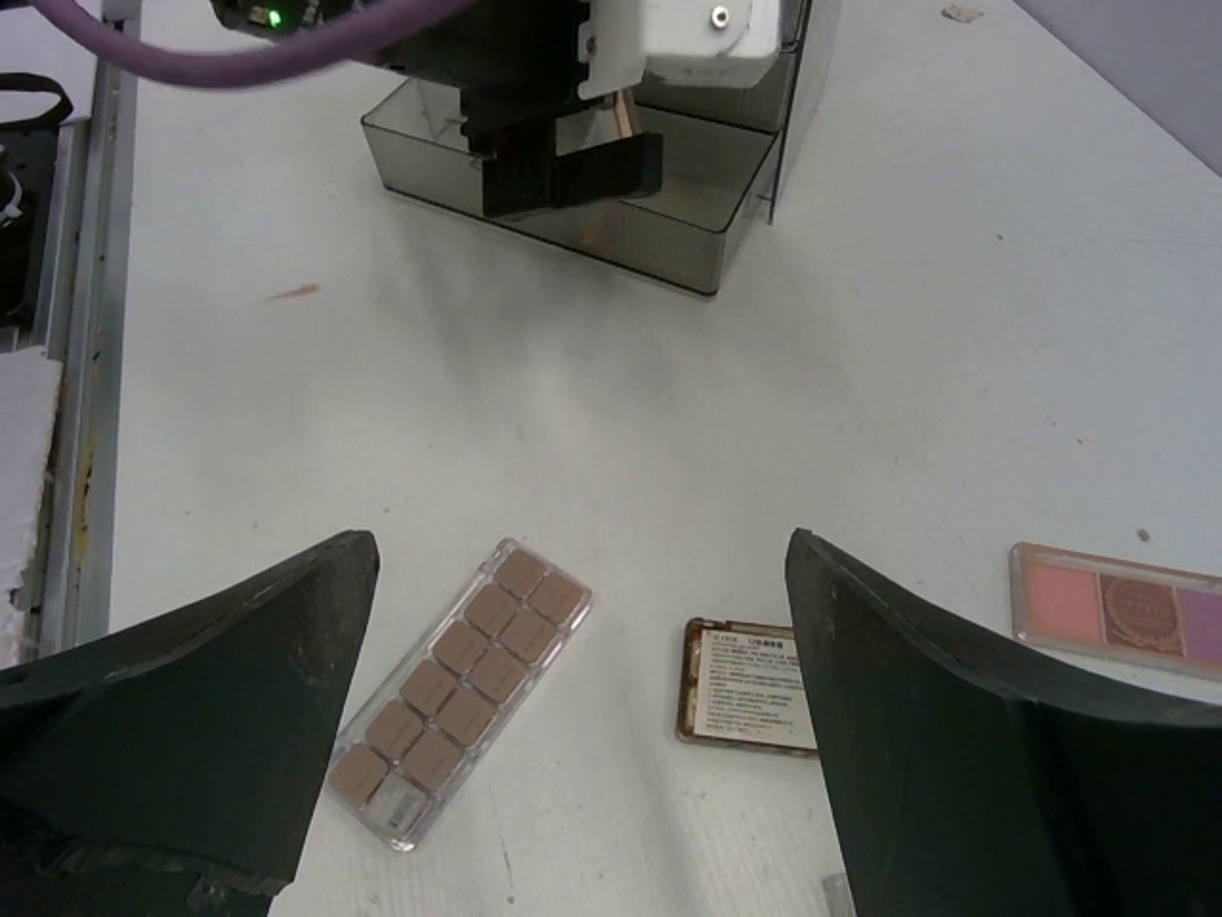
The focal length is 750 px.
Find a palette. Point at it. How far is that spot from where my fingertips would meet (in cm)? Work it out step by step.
Where the fingertips would meet: at (580, 553), depth ≈ 14.9 cm
Palette: at (413, 744), depth ≈ 30.6 cm
Forward = object depth - fingertip depth = 30.6 - 14.9 = 15.7 cm
Right of the fingertips ≈ -7.5 cm
Down from the fingertips ≈ 9.6 cm
Distance = √(forward² + right² + down²) = √(15.7² + (-7.5)² + 9.6²) = 19.9 cm
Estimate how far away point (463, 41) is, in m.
0.254
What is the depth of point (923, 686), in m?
0.087
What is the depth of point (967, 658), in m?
0.086
